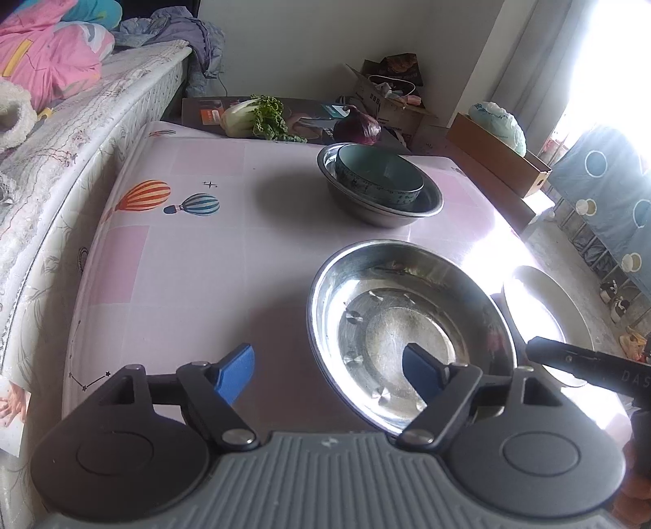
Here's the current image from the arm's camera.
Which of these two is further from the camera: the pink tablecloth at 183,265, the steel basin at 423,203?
That would be the steel basin.
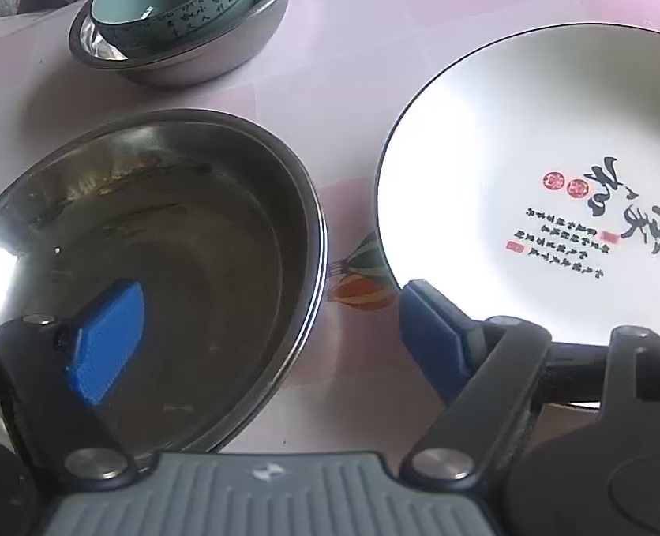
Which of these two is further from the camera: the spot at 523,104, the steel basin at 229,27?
That would be the steel basin at 229,27.
